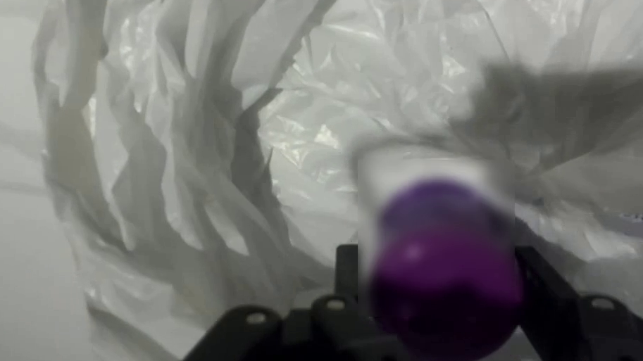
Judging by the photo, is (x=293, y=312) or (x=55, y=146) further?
(x=55, y=146)

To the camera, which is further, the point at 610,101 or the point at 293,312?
the point at 610,101

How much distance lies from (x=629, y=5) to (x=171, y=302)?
6.32 inches

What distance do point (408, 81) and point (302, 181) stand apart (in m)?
0.06

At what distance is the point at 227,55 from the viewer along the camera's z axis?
0.613ft

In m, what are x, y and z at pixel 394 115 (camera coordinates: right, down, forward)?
(0.027, -0.024, 0.190)

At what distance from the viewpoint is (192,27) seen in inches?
7.24

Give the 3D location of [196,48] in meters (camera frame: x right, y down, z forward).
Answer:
(-0.043, -0.045, 0.183)

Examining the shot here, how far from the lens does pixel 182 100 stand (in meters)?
0.18

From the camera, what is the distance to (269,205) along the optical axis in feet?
0.71

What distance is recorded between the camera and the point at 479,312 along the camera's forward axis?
0.13 metres

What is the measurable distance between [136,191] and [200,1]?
0.224ft

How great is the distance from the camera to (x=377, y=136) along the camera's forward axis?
0.20m

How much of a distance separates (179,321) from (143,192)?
51mm

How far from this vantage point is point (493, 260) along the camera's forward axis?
13.1 cm

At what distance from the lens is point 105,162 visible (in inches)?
7.01

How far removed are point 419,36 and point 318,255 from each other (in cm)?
9.9

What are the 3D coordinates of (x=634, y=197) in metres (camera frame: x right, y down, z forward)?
(0.100, 0.005, 0.160)

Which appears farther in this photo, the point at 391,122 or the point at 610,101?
the point at 391,122

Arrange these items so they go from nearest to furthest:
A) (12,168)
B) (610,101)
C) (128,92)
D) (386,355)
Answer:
(386,355) → (610,101) → (128,92) → (12,168)

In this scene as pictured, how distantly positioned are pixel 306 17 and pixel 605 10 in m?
0.10

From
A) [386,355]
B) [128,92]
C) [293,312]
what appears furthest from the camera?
[128,92]

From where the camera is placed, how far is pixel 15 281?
32.4 centimetres
